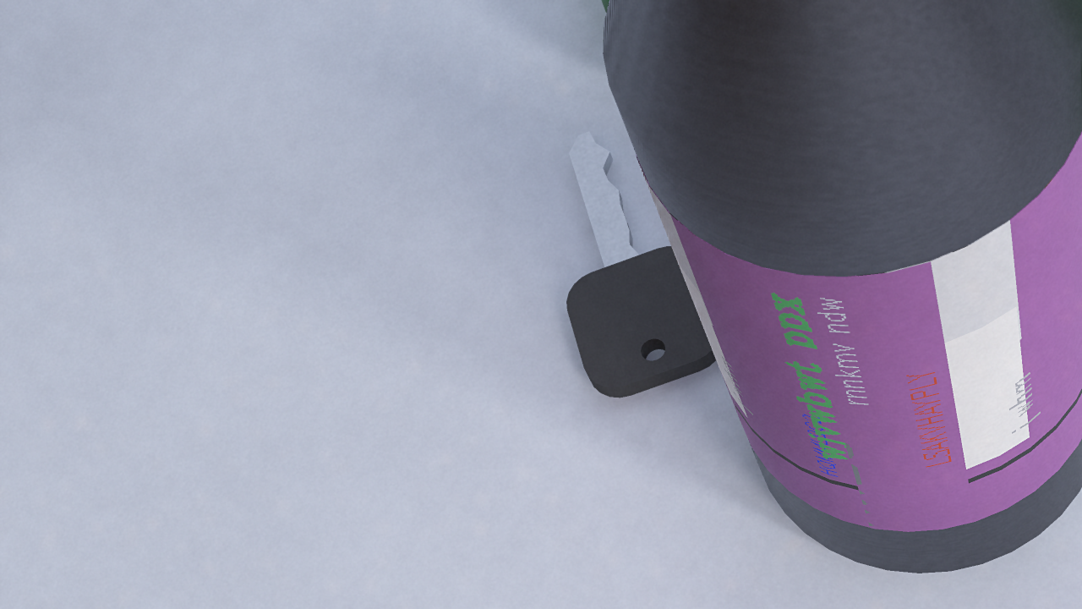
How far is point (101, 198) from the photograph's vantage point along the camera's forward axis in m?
0.334

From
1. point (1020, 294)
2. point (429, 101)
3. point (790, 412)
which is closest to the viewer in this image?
point (1020, 294)

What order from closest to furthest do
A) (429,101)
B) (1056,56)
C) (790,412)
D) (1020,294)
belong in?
(1056,56)
(1020,294)
(790,412)
(429,101)

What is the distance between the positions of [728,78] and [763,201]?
1.4cm

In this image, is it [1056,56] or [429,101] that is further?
[429,101]

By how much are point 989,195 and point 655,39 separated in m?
0.037

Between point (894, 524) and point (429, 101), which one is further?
point (429, 101)

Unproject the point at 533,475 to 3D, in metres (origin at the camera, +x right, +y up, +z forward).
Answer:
(-0.001, -0.027, 0.277)

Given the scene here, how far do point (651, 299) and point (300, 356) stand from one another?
0.206ft

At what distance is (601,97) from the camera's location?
12.31 inches

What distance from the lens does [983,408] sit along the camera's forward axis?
0.212 metres

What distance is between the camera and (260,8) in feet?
1.145

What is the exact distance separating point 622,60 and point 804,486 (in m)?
0.080

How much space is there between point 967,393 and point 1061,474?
40mm

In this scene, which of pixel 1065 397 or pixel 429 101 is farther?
pixel 429 101

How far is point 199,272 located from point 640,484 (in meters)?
0.097

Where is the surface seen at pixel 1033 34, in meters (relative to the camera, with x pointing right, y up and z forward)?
(0.048, 0.026, 0.170)

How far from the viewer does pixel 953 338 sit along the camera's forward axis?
7.73 inches

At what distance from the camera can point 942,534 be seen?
0.784ft

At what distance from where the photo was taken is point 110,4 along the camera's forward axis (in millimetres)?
362

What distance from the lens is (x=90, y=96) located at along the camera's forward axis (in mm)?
349

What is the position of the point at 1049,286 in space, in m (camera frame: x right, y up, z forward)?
(0.058, 0.002, 0.199)

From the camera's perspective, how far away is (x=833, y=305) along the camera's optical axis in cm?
19.0
